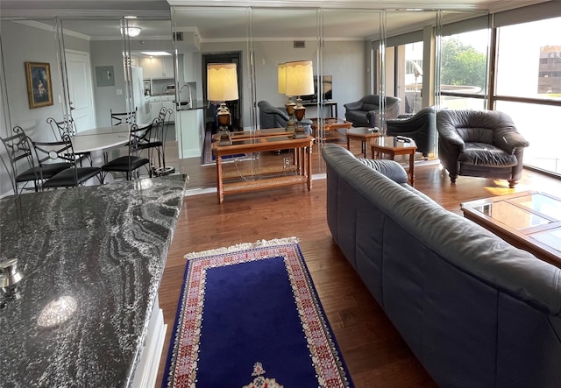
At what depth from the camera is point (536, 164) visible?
18.9 feet

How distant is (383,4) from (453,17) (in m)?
1.33

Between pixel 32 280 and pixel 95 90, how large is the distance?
516 cm

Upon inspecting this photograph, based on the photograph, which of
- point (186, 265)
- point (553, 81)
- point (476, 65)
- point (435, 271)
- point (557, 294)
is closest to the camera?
point (557, 294)

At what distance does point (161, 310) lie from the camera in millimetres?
2354

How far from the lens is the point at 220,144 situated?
468 cm

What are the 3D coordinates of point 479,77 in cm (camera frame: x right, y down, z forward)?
(305, -179, 626)

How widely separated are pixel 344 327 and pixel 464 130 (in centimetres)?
408

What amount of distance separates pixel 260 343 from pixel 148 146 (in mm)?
3811

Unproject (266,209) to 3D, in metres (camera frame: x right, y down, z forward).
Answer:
(-0.15, 0.17, 4.39)

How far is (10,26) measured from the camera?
514 cm

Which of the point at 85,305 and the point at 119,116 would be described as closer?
the point at 85,305

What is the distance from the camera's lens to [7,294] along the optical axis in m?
0.98

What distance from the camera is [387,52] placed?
5.90 meters

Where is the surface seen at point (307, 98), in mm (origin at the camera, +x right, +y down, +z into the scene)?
(375, -1339, 5727)

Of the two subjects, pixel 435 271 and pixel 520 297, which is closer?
pixel 520 297

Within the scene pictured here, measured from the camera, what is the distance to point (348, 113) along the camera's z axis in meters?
6.00

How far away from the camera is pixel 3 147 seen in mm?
5121

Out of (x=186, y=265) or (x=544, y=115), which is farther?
(x=544, y=115)

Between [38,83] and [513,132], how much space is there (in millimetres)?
6103

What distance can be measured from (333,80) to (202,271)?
3747 mm

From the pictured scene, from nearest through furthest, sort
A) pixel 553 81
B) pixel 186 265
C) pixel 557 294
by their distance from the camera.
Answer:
pixel 557 294
pixel 186 265
pixel 553 81

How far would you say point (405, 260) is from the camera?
1.90 meters
